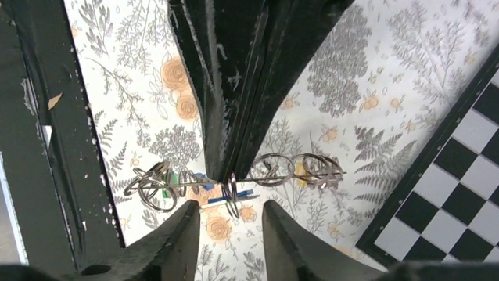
Query: The chequered board at (472,208) is how far from the camera? (in centimeters) Number only.
Result: 36.3
Query: Sideways adjustment for the chequered board at (472,208)? (in centimeters)
Result: right by 26.0
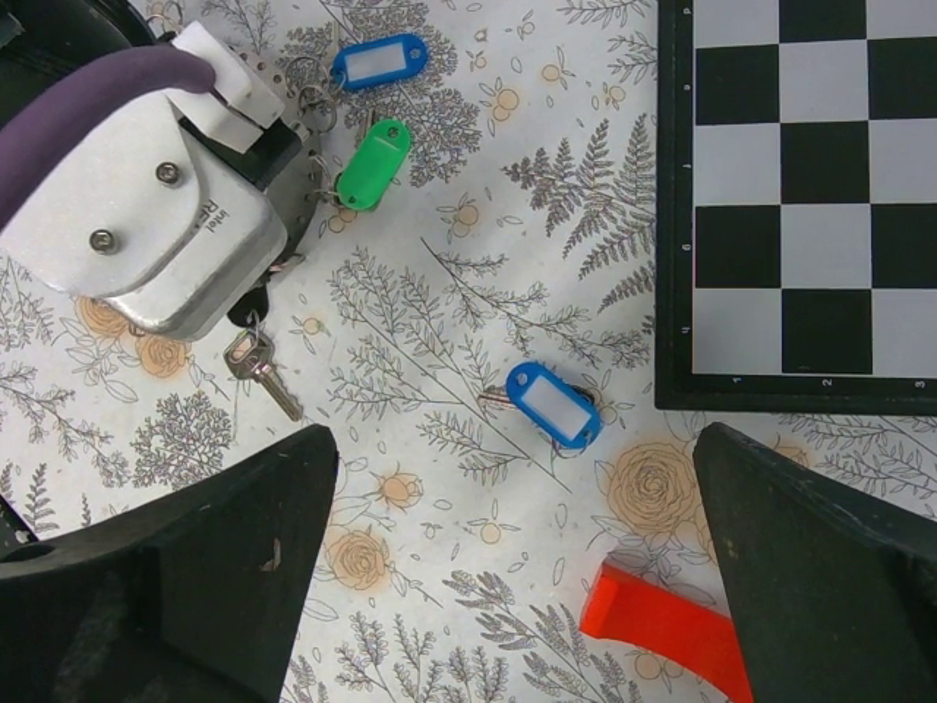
Query: The blue tag at (549,402) is how far from the camera? (in centimeters) Number only.
Result: 28.4
Query: Sideways adjustment for the green tag at (363,182)? (in centimeters)
Result: left by 7.5
